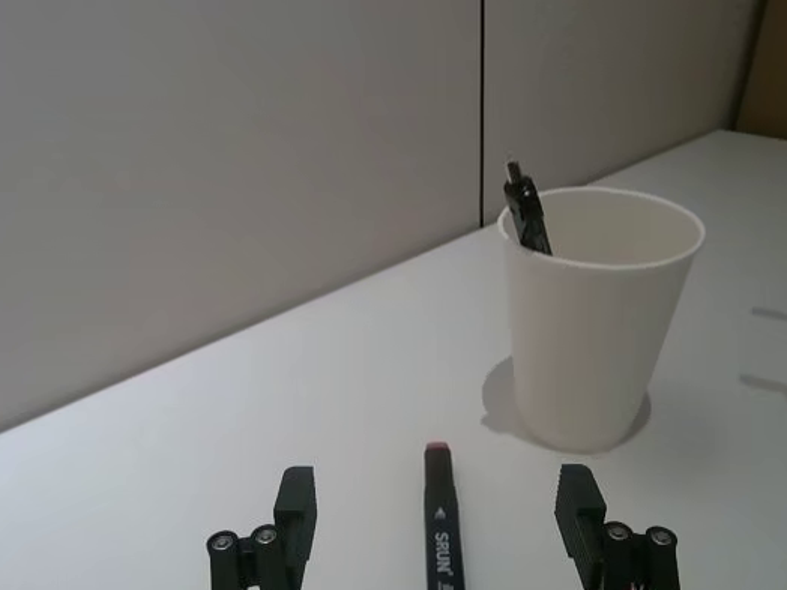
The real-world length of the cup at (592, 304) comes to approximately 126 mm.
In this image, the depth of the cup at (592, 304) is roughly 238 mm.
The span of the cup at (592, 304) from edge to edge is 74 mm.
Relative to the camera, the pen at (523, 198) sits at a depth of 225 mm.
